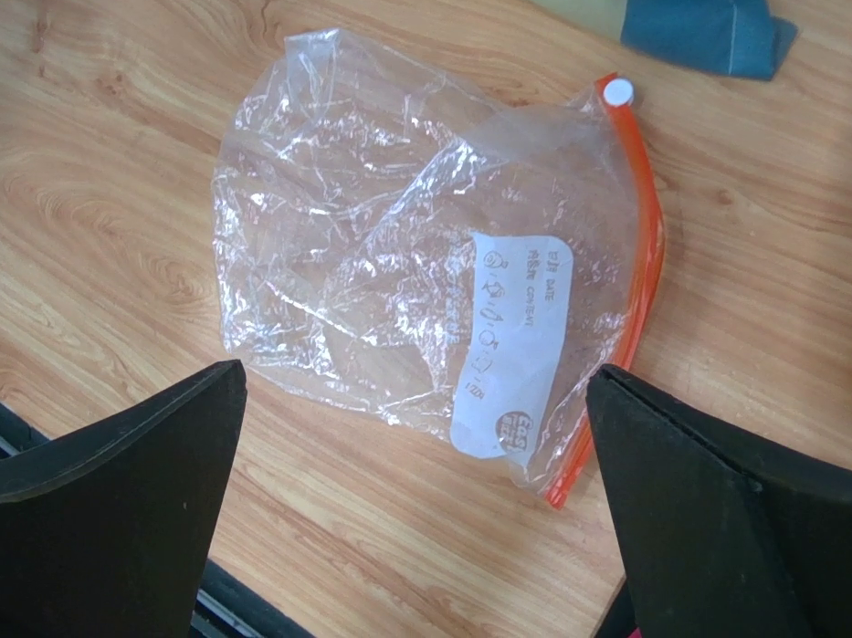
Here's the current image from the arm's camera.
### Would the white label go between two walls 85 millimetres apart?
yes

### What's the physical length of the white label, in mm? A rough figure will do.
121 millimetres

